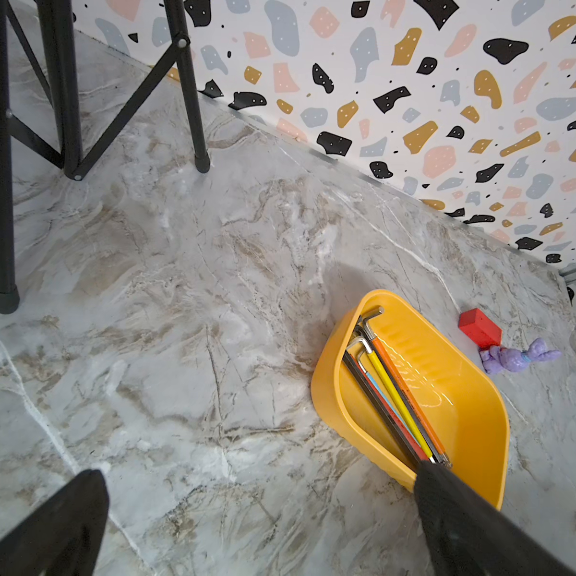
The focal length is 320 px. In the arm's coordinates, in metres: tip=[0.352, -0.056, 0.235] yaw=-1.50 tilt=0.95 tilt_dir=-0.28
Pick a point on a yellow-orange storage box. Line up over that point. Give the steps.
Yellow-orange storage box: pixel (325, 398)
Spot straight below the gripper: (153, 459)
Offset right in the picture ≈ 0.154 m
Offset up in the picture ≈ 0.050 m
Picture right, in the arm's axes = (cos(yaw), sin(yaw)) = (cos(-1.50), sin(-1.50)) = (0.071, -0.997)
Picture up, in the arm's axes = (-sin(yaw), cos(yaw)) = (0.997, 0.071)
Move = offset right · picture right + offset up · picture up = 0.154 · (0.071, -0.997) + 0.050 · (0.997, 0.071) = (0.061, -0.150) m
New position = tip + move = (0.352, -0.056) + (0.061, -0.150) = (0.413, -0.206) m
Length of the move = √(0.061² + (-0.150)²) = 0.162 m
Lined up already (within 0.02 m)? 0.162 ≥ 0.02, so no
